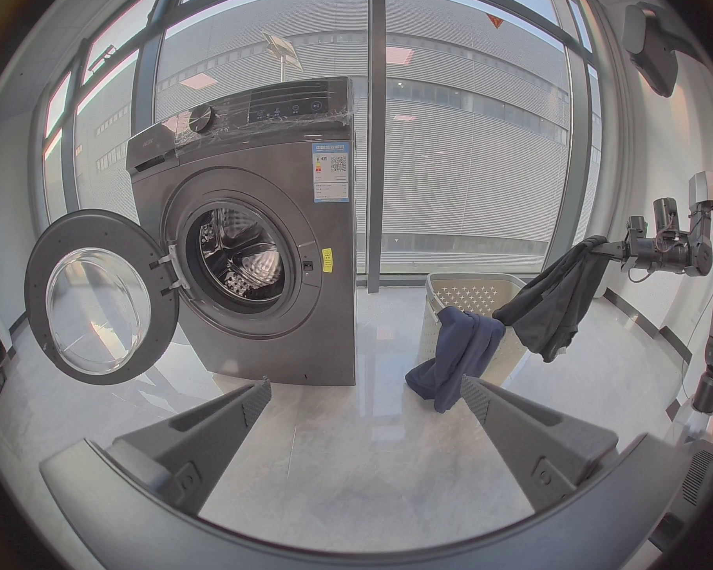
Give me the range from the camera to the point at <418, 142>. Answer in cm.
It's 92.8 centimeters away.
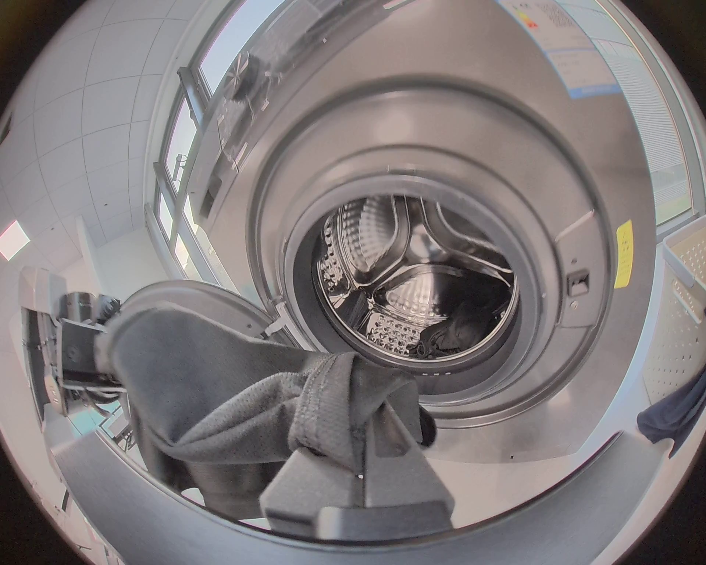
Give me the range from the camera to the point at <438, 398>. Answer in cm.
It's 24.1 centimeters away.
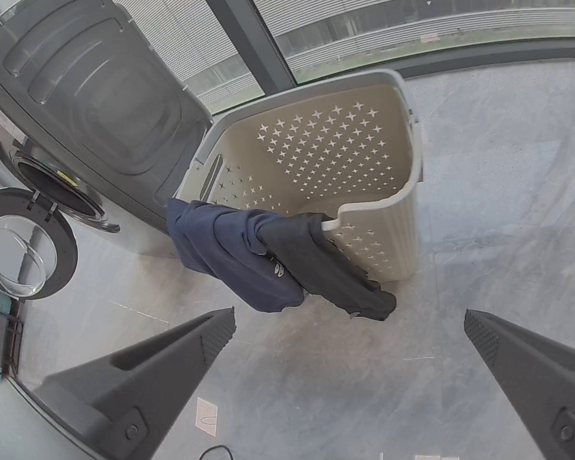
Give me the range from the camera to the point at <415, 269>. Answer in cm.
It's 48.5 centimeters away.
